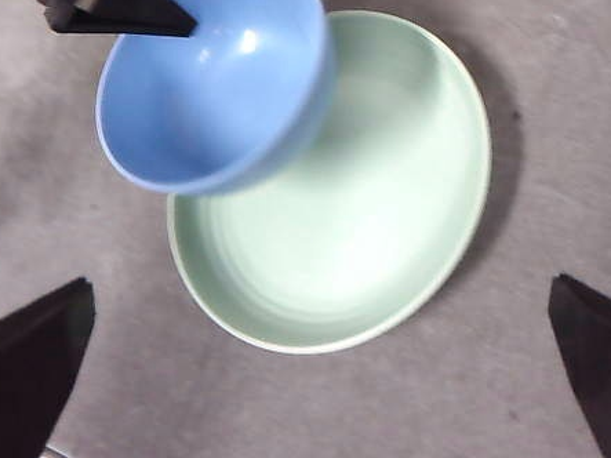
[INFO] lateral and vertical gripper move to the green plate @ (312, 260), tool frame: Left: 0.6 centimeters, down: 11.7 centimeters.
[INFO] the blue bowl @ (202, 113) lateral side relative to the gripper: Left.
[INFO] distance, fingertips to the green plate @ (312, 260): 23.5 centimeters.
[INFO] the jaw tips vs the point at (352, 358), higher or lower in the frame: Higher.
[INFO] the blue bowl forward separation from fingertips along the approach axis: 24.6 centimeters.
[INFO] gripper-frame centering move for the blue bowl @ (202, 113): Left: 7.1 centimeters, down: 4.3 centimeters.
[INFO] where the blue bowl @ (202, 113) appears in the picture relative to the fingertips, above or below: Above.
